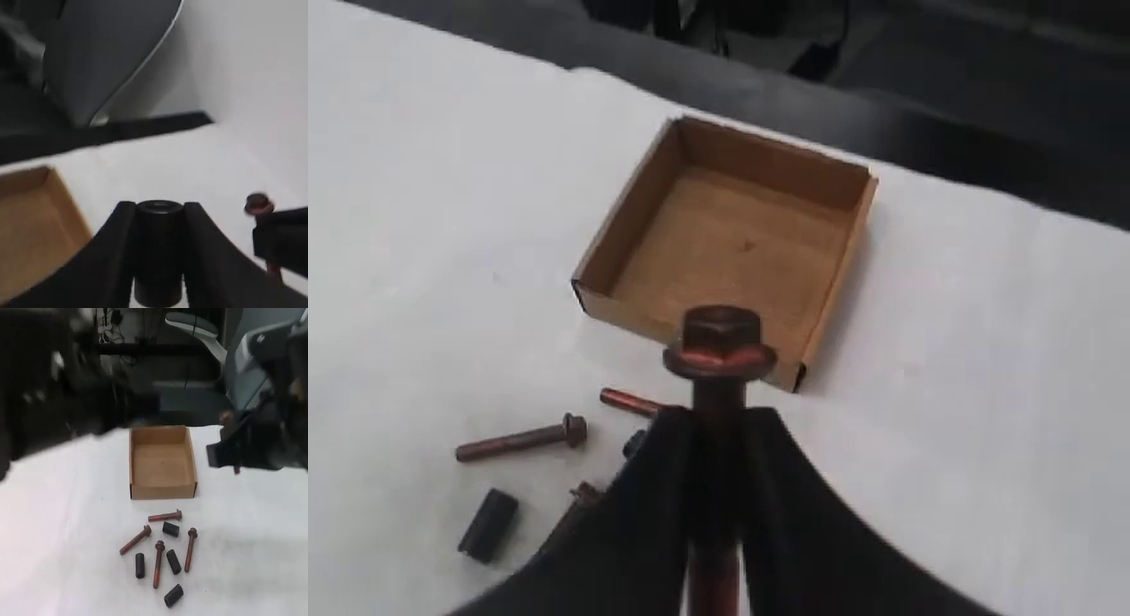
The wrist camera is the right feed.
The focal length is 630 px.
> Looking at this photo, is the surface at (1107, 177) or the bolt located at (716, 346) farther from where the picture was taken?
The surface at (1107, 177)
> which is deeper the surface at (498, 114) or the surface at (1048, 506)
The surface at (498, 114)
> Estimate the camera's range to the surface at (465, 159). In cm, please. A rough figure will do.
48 cm
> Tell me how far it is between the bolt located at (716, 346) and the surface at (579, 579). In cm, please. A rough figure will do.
5 cm
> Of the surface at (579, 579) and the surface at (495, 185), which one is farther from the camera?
The surface at (495, 185)
